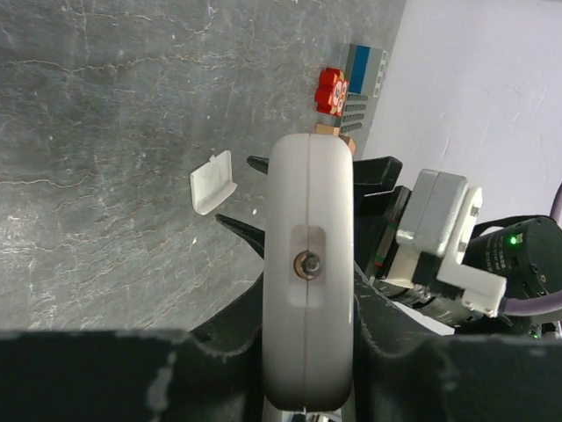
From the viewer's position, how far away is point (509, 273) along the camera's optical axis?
0.22m

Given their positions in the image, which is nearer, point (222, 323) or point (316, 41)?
point (222, 323)

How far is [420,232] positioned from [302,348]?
12.4 cm

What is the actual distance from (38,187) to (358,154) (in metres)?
0.68

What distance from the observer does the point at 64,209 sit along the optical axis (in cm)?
19.4

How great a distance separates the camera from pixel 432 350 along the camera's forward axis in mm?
33

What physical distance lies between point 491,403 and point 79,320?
0.24 meters

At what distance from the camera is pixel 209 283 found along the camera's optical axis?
1.142 feet

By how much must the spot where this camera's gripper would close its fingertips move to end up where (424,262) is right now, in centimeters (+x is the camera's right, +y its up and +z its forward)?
(6.0, -0.6, 3.5)

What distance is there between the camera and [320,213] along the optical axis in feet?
0.26

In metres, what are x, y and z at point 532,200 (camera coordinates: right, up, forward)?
(0.530, 0.023, 0.744)

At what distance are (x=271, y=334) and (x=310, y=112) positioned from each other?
1.336 feet

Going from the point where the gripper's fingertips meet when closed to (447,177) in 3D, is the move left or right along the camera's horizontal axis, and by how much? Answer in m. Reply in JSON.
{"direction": "right", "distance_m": 0.070}

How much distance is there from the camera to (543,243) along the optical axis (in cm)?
21.9

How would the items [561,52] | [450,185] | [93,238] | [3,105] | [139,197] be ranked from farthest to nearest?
[561,52], [139,197], [93,238], [450,185], [3,105]

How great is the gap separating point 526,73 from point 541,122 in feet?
0.36

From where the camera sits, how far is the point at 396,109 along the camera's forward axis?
848 millimetres

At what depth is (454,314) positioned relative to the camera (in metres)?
0.27

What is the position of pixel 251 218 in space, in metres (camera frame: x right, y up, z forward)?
(-0.029, -0.008, 0.390)

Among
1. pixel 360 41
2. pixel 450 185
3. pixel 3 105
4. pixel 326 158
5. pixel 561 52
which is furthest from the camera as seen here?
pixel 561 52

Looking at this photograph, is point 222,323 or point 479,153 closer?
point 222,323

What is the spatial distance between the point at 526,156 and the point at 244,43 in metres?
0.71

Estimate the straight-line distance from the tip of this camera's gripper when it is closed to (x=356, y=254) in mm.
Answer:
97

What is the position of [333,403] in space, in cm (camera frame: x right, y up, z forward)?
(1.1, -3.8, 7.5)

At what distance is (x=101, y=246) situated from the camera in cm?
22.2

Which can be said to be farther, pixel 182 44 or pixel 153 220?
pixel 153 220

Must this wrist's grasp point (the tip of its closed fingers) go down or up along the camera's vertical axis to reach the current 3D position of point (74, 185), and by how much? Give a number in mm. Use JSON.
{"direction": "up", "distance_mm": 32}
